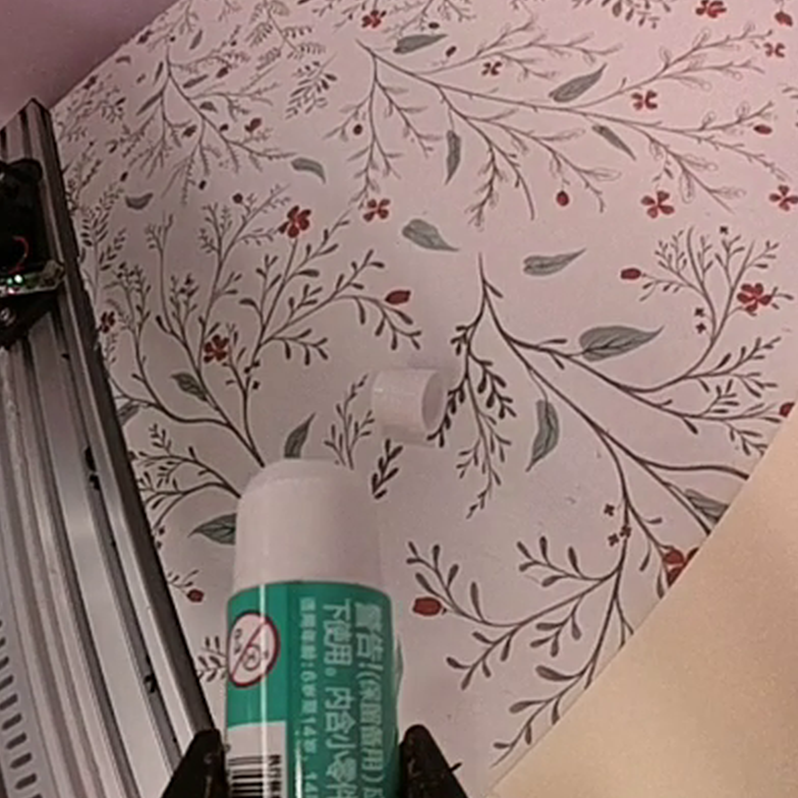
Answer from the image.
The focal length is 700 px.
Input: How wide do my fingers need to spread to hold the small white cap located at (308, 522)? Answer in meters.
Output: 0.020 m
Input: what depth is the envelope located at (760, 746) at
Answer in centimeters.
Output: 16.2 cm
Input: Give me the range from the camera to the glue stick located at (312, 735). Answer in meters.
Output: 0.075 m
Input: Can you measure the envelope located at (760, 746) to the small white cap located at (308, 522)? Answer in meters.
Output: 0.179 m
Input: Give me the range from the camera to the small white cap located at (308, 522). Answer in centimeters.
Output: 9.3 cm
